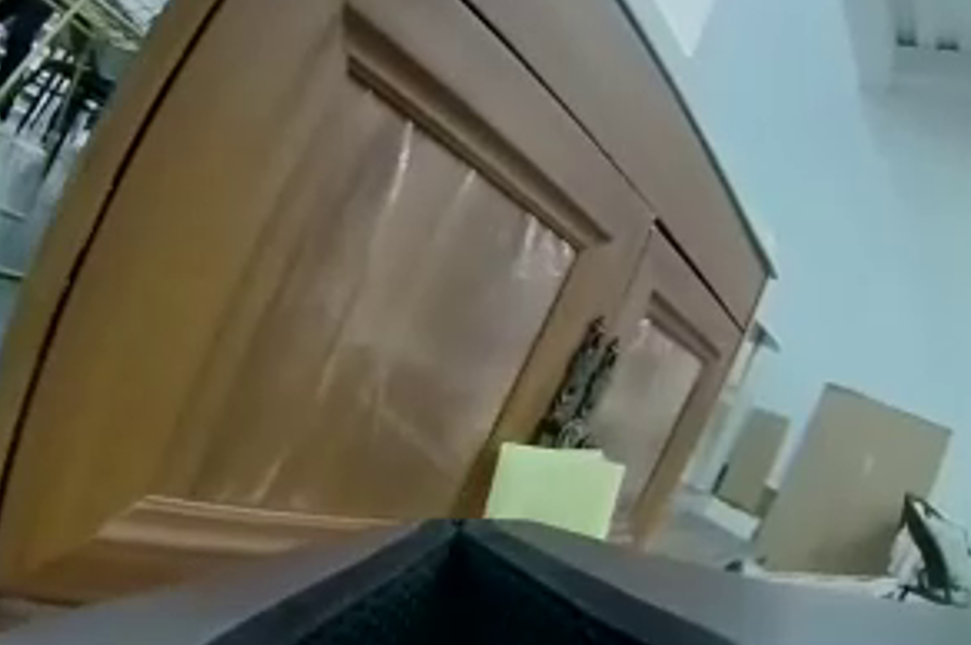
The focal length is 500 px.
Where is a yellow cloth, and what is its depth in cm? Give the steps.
Position in the image: (563, 490)
Edges: (496, 474), (613, 498)
Size in pixels = √((613 − 496)² + (498 − 474)²) = 119 px
Real size ≈ 6.9 cm
Depth = focal length × real size ÷ size in pixels = 500 × 6.9 ÷ 119 = 29.0 cm
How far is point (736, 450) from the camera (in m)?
2.061
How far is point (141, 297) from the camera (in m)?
0.146
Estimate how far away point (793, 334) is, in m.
2.138
